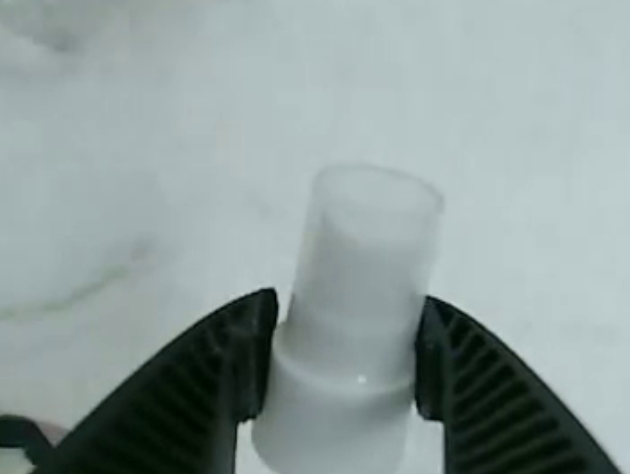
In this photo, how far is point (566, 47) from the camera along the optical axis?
0.659 ft

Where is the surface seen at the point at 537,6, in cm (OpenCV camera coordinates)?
(5.5, -5.7, 19.7)

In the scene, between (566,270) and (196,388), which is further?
(566,270)

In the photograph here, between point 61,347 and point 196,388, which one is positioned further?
point 61,347

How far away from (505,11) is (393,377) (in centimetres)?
10.9

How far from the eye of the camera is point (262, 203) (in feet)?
0.721

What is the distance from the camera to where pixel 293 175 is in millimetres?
216

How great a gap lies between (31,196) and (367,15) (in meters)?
0.101

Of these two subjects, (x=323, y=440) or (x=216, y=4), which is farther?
(x=216, y=4)

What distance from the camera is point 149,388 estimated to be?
0.359 feet

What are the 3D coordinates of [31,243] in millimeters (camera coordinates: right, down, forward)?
(-77, 2, 228)

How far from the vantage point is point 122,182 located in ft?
0.722

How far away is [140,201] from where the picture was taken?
0.727 feet

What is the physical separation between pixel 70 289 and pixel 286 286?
0.196ft

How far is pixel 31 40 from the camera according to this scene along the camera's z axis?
20.9cm

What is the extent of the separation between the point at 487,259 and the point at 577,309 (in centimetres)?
3.1

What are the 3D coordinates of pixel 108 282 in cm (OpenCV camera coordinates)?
(-5.7, 1.3, 23.0)

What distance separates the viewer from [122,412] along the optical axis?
0.105 meters

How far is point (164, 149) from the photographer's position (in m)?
0.216

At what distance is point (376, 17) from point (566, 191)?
0.226 ft

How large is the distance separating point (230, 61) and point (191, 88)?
0.013 m
